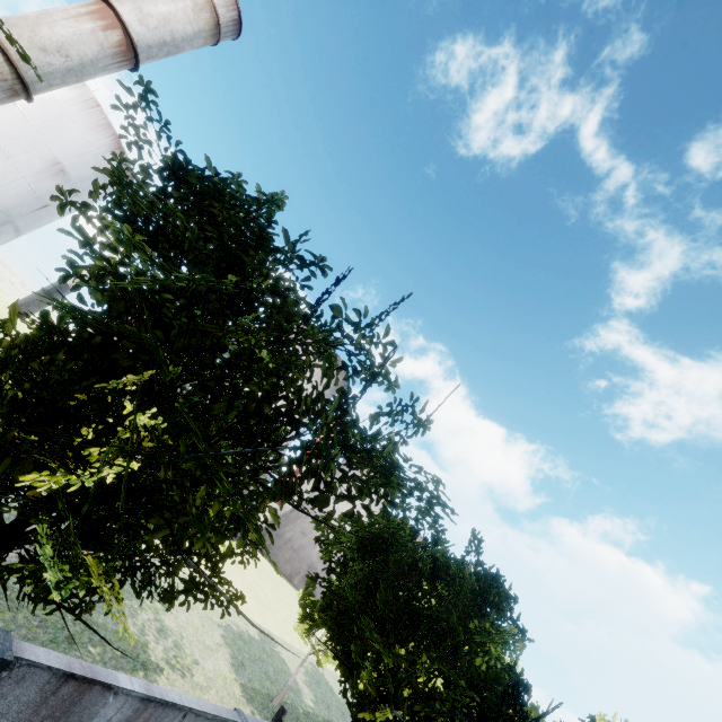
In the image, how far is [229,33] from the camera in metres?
43.3

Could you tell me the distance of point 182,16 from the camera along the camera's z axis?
1517 inches

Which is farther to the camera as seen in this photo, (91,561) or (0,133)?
(0,133)

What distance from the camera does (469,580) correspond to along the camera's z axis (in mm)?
11320

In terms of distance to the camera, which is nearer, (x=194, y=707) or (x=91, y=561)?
(x=194, y=707)

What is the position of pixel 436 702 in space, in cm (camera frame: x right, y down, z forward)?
(234, 1066, 1127)

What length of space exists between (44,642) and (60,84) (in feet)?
154

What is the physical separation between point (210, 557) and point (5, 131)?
83029 millimetres

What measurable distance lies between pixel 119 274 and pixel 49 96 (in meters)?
83.7

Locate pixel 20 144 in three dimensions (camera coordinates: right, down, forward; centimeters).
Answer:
(-5444, -3458, 5778)

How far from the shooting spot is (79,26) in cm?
3322

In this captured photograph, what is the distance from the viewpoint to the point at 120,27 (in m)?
35.2

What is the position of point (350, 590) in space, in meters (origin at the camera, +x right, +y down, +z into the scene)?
(-0.37, 7.89, 12.41)

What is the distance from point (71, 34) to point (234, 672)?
5144 centimetres

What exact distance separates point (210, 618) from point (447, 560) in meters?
15.8

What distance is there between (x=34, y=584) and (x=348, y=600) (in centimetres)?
1141

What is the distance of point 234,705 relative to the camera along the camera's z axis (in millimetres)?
14320

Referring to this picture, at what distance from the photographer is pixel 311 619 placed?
19031 millimetres

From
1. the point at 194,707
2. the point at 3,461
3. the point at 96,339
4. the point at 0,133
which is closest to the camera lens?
the point at 194,707

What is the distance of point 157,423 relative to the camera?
16.8ft

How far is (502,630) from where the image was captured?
11.4 meters

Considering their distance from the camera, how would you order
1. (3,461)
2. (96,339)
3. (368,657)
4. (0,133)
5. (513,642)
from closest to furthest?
(3,461) → (96,339) → (513,642) → (368,657) → (0,133)

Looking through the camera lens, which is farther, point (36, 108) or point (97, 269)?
point (36, 108)
